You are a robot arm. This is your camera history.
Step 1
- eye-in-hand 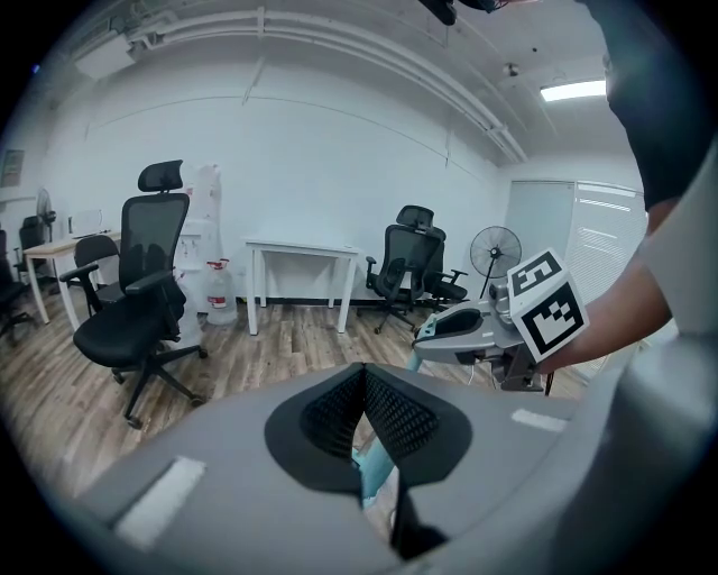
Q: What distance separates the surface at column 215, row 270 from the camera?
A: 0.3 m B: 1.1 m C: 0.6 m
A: B: 1.1 m
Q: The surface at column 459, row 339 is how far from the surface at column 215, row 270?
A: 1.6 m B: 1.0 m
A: A: 1.6 m
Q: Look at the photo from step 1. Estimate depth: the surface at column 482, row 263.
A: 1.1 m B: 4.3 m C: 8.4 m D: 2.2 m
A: D: 2.2 m
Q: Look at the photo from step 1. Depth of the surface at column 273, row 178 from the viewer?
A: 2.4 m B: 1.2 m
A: B: 1.2 m
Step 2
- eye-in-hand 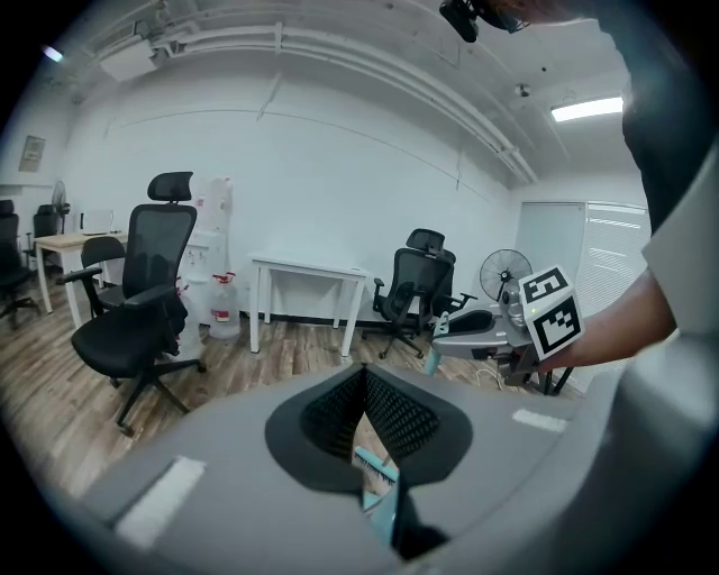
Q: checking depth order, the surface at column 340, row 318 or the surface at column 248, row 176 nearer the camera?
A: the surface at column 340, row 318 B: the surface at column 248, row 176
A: B: the surface at column 248, row 176
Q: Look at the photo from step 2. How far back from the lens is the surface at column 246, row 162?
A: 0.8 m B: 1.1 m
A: B: 1.1 m
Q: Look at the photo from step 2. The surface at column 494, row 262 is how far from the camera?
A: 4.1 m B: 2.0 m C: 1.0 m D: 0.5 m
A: B: 2.0 m
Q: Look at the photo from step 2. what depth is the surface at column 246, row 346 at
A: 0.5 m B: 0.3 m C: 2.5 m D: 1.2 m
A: D: 1.2 m
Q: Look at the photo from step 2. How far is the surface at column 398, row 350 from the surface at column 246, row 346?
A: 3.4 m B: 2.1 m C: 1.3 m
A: C: 1.3 m
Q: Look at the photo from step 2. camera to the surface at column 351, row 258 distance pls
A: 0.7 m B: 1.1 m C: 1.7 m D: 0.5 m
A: C: 1.7 m
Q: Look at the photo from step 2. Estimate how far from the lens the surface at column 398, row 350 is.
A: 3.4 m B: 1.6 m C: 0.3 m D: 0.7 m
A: B: 1.6 m
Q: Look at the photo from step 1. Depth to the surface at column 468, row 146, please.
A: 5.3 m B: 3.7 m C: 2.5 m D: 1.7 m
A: D: 1.7 m
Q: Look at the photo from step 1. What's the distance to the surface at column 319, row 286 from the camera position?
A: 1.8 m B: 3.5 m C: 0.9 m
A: A: 1.8 m
